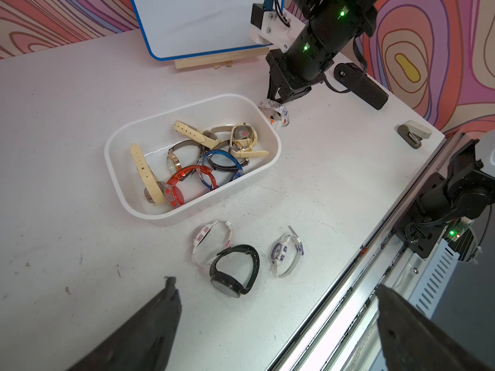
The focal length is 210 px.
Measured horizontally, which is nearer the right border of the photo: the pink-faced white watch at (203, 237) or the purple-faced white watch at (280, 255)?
the purple-faced white watch

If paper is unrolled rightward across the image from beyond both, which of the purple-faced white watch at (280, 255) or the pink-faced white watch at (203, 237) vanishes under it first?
the pink-faced white watch

